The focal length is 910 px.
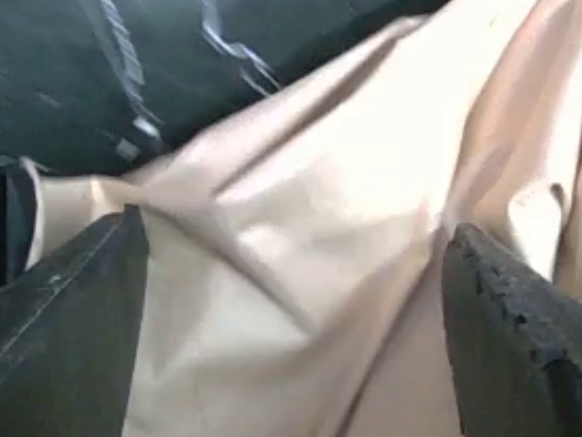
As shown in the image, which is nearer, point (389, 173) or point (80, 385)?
point (80, 385)

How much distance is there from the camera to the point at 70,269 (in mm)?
116

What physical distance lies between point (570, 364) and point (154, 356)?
87mm

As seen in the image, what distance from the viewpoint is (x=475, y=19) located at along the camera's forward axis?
0.528 feet

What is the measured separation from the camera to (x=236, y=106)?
170mm

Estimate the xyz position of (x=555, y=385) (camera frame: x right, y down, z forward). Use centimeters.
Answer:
(2.4, 1.5, 8.5)

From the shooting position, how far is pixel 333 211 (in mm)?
151

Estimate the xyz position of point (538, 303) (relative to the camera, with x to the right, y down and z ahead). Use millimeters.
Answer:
(28, 9, 104)

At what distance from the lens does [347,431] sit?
161 mm

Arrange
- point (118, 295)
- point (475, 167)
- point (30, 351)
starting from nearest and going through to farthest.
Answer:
point (30, 351) → point (118, 295) → point (475, 167)

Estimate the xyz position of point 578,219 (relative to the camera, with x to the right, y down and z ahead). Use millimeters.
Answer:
(46, 0, 144)

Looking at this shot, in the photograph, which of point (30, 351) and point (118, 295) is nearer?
point (30, 351)

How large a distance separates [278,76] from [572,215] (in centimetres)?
6.0

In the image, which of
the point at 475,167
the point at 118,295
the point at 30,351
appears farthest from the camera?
the point at 475,167

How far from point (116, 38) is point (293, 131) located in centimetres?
3.5

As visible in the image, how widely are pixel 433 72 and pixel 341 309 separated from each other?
0.143 ft

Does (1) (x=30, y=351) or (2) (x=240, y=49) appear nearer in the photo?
(1) (x=30, y=351)

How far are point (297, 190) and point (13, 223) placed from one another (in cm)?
5.1

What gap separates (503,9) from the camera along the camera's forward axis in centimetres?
16.4

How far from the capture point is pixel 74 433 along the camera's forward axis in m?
0.11

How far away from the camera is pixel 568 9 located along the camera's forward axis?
163 mm

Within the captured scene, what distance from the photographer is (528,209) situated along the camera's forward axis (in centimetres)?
14.2

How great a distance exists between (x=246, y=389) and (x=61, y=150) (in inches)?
2.08
